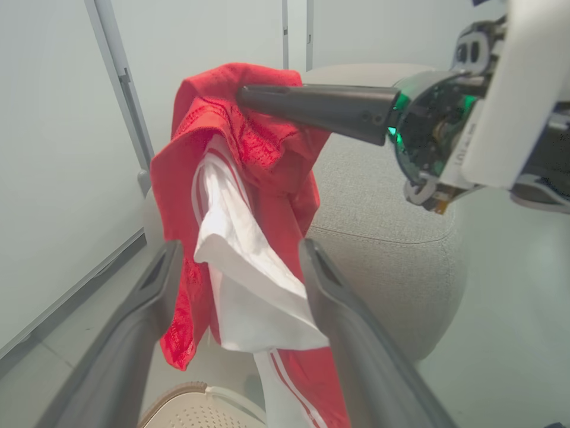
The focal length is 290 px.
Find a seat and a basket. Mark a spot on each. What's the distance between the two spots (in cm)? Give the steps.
Seat: at (383, 220), depth ≈ 38.7 cm
Basket: at (189, 410), depth ≈ 44.6 cm
Gap across the image ≈ 40.2 cm
Depth gap = 44.6 - 38.7 = 5.9 cm
Total distance = √(gap across the image² + depth gap²) = √(40.2² + 5.9²) = 40.6 cm
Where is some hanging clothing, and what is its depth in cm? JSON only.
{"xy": [252, 149], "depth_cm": 16.1}
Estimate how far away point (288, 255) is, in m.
0.185
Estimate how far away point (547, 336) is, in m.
0.565
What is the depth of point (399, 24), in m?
1.147
